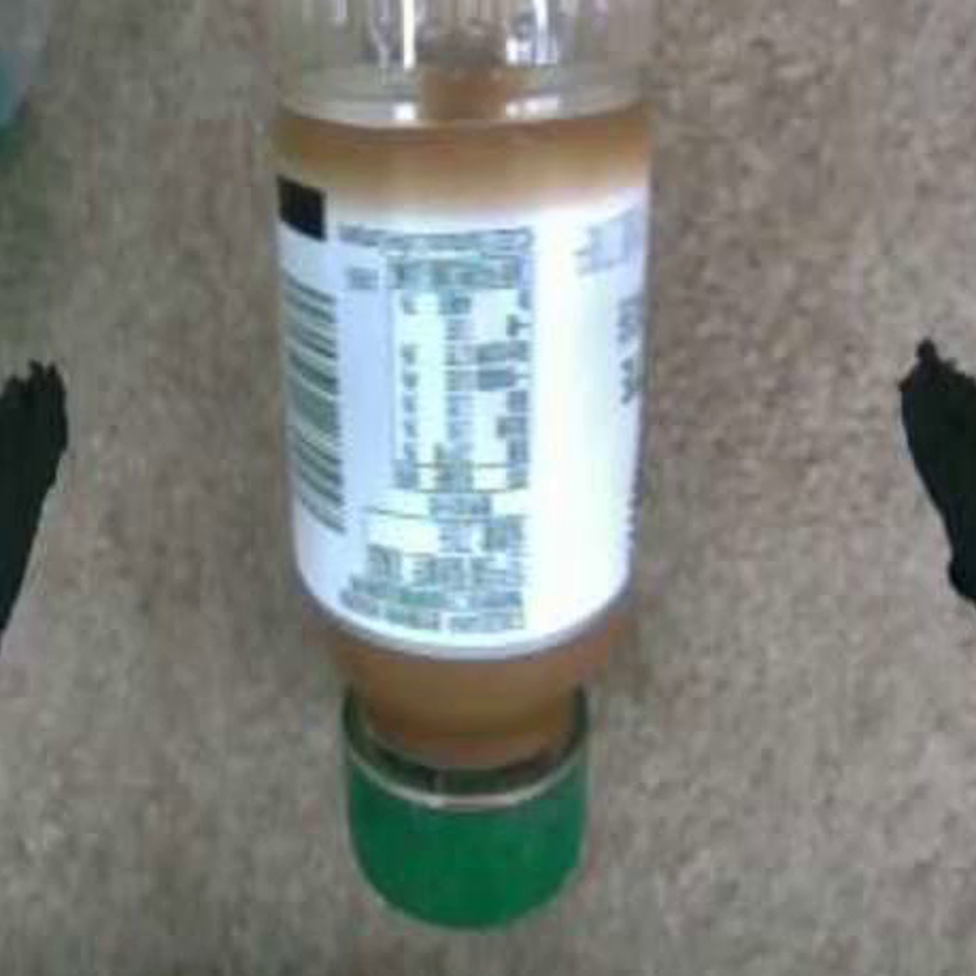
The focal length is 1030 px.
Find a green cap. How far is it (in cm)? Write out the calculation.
Pixel: (468, 851)
Opposite edges: (349, 812), (583, 812)
Size in the image = 583 - 349 = 234 px
Physical size ≈ 3.6 cm
Distance from the camera = focal length × physical size / size in the image = 1030 × 3.6 / 234 = 15.8 cm
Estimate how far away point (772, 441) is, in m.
0.187
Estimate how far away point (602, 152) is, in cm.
12.9
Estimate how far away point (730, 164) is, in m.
0.174
